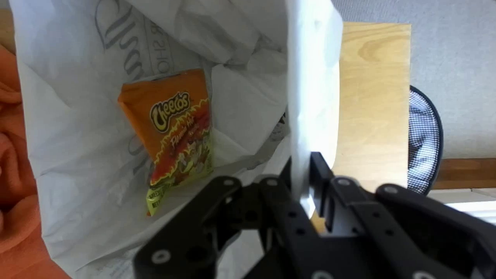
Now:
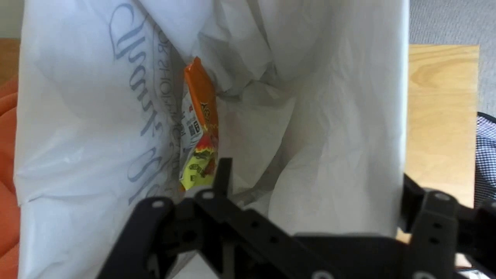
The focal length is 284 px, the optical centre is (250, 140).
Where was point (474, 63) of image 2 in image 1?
[407, 39]
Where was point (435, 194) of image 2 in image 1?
on the gripper
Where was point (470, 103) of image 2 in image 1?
[405, 75]
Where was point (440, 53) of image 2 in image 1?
[381, 30]
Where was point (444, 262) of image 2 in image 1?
on the gripper
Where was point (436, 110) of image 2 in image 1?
[379, 81]
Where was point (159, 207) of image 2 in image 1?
on the gripper
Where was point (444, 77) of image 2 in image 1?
[385, 52]
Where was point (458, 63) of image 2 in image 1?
[395, 39]
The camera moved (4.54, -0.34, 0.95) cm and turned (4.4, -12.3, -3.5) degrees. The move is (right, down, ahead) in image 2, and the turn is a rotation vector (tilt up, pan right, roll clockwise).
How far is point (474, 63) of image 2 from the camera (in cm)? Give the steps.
In image 1: (407, 39)
Lens distortion: small
Without the rotation = (407, 39) rotated by (-4.4, 12.3, 3.5) degrees = (500, 62)
Parallax in x = 500 - 474 = 26 px
Pixels from centre = 500 - 250 = 250 px
Depth = (focal length * move right - pixels from centre * move ahead) / parallax = (284 * 4.54 - 250 * 0.95) / 26 = (1289.36 - 237.5) / 26 = 1051.86 / 26 = 40.5 cm
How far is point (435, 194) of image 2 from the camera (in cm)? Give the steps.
In image 1: it moves with the camera, so can't triangulate
Depth ~ 12.1 cm
